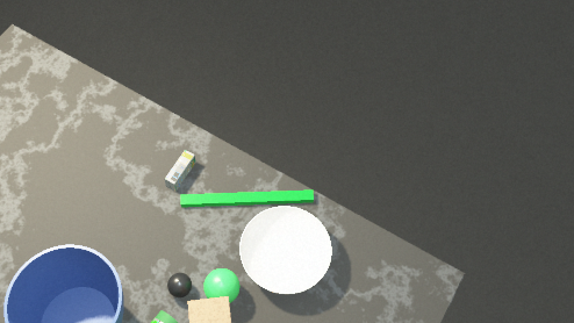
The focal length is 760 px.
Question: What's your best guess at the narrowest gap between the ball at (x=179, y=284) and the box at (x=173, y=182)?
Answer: 0.156 m

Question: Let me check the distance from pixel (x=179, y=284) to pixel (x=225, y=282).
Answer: 0.077 m

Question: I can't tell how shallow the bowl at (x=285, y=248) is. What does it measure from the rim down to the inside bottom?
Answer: 0.038 m

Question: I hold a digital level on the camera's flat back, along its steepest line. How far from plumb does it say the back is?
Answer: 62 degrees

